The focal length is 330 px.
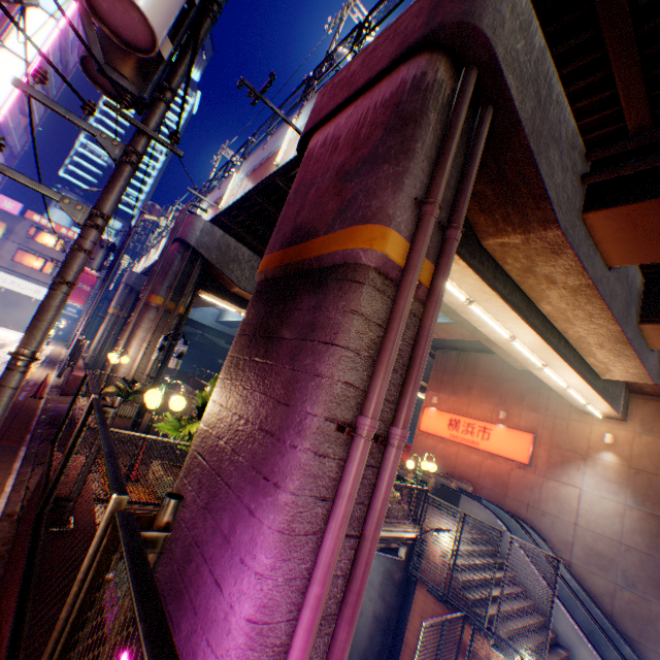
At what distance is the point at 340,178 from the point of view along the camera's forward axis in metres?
4.92

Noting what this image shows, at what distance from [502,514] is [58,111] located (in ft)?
60.8

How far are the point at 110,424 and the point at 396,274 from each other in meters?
3.59

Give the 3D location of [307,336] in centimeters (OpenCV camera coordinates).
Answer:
(-27, 8, 403)

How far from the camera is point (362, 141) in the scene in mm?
4855

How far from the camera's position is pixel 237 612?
316 cm

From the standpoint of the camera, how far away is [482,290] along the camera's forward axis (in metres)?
7.35

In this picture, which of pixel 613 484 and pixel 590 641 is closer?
pixel 590 641

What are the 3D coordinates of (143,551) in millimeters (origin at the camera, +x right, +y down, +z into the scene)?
(-641, 762, 1137)

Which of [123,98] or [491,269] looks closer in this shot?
[123,98]

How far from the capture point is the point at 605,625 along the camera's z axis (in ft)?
40.8

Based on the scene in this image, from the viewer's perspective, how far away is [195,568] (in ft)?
12.8

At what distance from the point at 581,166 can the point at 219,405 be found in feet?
25.8

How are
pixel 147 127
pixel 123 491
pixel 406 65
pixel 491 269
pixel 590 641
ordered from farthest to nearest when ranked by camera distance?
pixel 590 641
pixel 491 269
pixel 406 65
pixel 147 127
pixel 123 491

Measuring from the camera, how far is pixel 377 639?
400 inches

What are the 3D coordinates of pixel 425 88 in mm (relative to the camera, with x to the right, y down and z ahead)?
(1261, -3197, 4363)

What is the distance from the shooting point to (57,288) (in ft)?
12.3

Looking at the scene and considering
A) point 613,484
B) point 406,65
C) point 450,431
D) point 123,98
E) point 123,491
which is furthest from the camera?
point 450,431

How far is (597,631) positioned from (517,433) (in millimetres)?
7849

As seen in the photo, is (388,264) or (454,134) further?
(454,134)

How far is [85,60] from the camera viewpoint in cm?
440

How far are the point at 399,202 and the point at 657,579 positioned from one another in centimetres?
1770

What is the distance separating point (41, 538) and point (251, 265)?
1535cm
